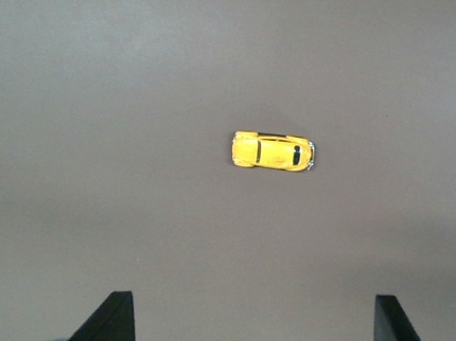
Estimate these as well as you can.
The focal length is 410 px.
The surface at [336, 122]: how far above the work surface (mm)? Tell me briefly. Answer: It's 0mm up.
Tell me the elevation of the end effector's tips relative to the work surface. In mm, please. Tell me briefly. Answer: The tips are 407mm up.
